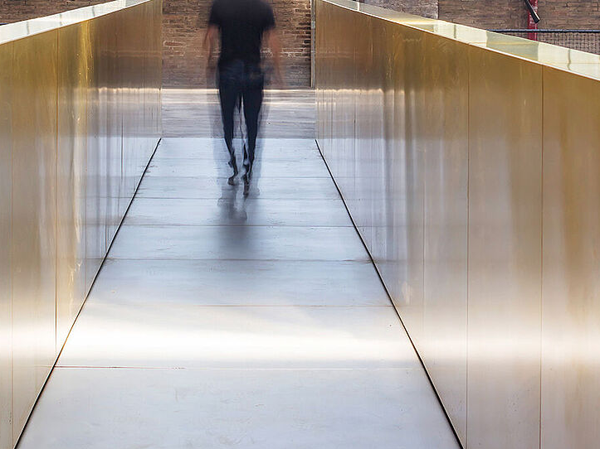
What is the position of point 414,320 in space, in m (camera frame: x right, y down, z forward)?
(0.48, 0.40, 5.02)

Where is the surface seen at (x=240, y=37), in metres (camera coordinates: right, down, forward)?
(-0.43, -1.34, 8.53)

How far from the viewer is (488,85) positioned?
11.2 feet

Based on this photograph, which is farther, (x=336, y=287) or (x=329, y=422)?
(x=336, y=287)

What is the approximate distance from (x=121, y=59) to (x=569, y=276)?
537cm

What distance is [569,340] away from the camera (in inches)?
102

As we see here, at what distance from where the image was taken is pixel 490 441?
344 centimetres

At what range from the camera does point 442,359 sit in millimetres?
4268

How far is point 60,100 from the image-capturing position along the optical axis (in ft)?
15.1

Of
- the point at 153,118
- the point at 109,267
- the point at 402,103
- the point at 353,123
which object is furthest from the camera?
the point at 153,118

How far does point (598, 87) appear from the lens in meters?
2.35

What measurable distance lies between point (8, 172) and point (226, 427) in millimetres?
1181

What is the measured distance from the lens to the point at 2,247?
11.2 ft

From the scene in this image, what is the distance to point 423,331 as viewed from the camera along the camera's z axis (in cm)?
477

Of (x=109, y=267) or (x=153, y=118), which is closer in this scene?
(x=109, y=267)

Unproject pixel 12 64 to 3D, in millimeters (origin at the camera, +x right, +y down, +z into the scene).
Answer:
(-860, -480, 3536)

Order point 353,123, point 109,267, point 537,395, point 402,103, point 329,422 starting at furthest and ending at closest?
point 353,123 > point 109,267 > point 402,103 > point 329,422 > point 537,395

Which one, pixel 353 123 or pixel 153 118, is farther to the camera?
pixel 153 118

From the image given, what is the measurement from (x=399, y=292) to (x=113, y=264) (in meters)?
1.79

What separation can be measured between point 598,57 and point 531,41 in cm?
78

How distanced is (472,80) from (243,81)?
5166 mm

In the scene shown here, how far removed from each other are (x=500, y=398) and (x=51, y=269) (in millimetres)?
1947

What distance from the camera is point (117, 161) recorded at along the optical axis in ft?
23.8
